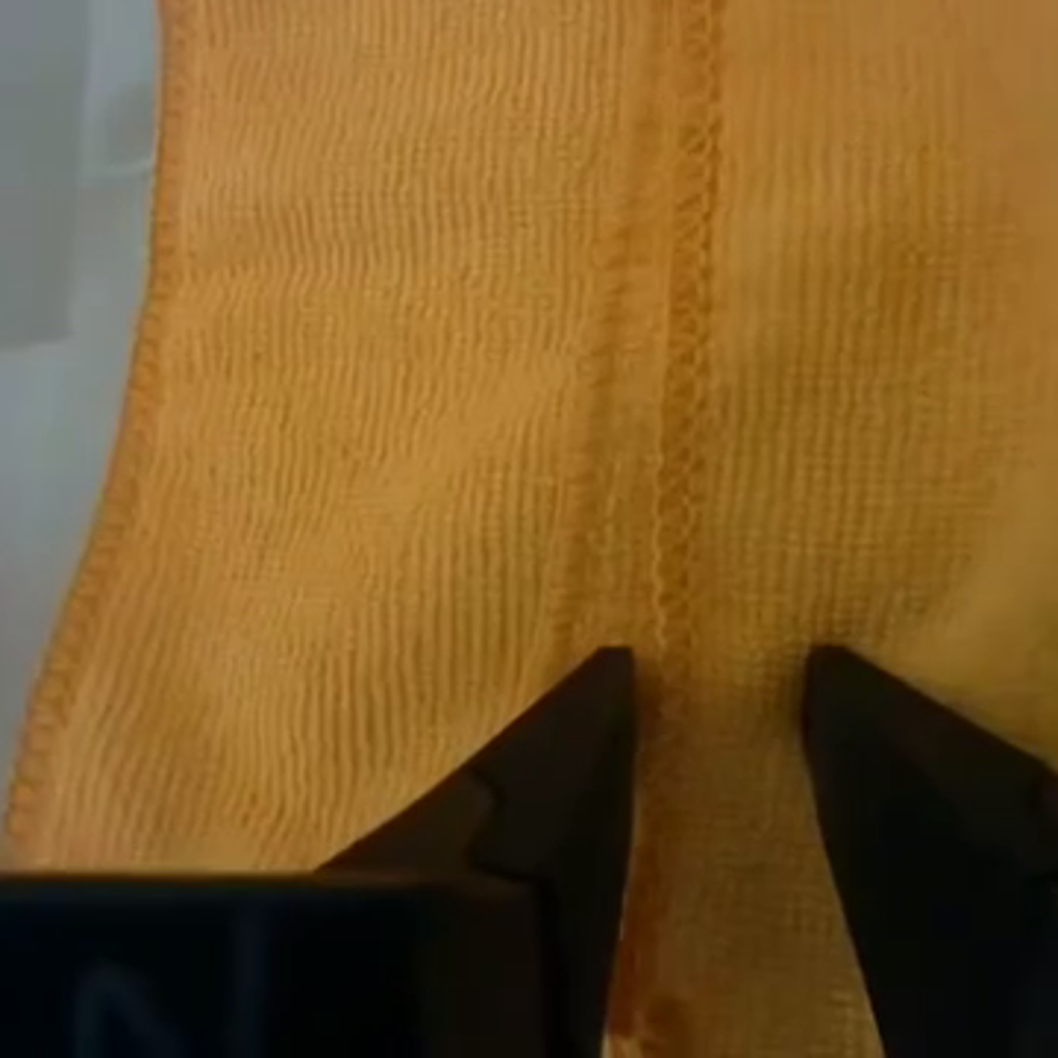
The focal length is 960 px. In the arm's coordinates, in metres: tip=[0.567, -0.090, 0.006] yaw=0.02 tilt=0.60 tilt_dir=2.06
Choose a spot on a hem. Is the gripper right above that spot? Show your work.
Hem: at (677, 598)
Where the gripper would land: (738, 702)
Error right in the picture ≈ -0.007 m
Error up in the picture ≈ 0.012 m
Picture right, in the arm's axes = (cos(yaw), sin(yaw)) = (cos(0.02), sin(0.02)) = (1.000, 0.020)
Picture up, in the arm's axes = (-sin(yaw), cos(yaw)) = (-0.020, 1.000)
Move = error right × picture right + error up × picture up = -0.007 × (1.000, 0.020) + 0.012 × (-0.020, 1.000) = (-0.007, 0.012) m
Goal = tip + move = (0.567, -0.090) + (-0.007, 0.012) = (0.560, -0.078) m
Distance to move = √((-0.007)² + 0.012²) = 0.014 m
Lined up (within 0.02 m)? 0.014 < 0.02, so yes
